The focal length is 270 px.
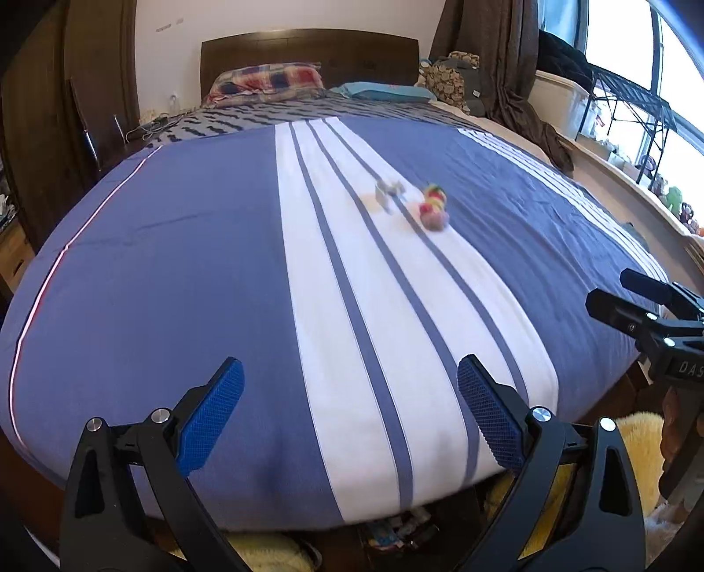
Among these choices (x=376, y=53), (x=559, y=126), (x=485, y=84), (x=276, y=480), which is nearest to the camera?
(x=276, y=480)

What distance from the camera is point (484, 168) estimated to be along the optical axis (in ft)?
1.73

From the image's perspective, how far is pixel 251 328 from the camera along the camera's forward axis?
198mm

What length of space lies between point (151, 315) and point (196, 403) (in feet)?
0.59

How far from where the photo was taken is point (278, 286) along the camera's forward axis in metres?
0.23

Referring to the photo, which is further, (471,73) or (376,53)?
(376,53)

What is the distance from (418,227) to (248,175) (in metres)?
0.29

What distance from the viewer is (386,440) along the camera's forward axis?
14.7 cm

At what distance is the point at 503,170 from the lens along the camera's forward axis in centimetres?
54.7

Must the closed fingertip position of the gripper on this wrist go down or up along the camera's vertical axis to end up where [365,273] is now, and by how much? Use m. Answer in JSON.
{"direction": "up", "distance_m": 0.045}

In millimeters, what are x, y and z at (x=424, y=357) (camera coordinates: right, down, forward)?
(51, 52, 185)

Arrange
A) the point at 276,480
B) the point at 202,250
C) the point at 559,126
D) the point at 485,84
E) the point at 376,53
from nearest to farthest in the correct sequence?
the point at 276,480 → the point at 202,250 → the point at 559,126 → the point at 485,84 → the point at 376,53

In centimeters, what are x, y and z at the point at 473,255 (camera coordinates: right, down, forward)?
(12.9, -3.0, 27.1)

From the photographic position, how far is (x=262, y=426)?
14.8 centimetres

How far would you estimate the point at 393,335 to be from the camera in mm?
199

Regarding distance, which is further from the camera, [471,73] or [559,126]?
[471,73]

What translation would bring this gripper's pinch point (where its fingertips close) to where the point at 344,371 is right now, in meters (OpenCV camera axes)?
(-0.006, 0.025, 0.046)

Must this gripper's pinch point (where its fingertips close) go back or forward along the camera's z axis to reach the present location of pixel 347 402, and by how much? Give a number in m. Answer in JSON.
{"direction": "forward", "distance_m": 0.031}

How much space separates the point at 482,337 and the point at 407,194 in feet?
0.79

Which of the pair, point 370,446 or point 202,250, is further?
point 202,250

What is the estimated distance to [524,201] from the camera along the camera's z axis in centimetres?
41.8

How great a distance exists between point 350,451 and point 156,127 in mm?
1808

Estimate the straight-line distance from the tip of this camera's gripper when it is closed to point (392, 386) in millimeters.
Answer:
57

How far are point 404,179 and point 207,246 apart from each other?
1.002 feet

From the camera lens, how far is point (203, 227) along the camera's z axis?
0.959 feet

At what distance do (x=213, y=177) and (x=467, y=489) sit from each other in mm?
547

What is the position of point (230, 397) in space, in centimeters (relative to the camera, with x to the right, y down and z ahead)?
(-5.0, 4.7, 9.7)
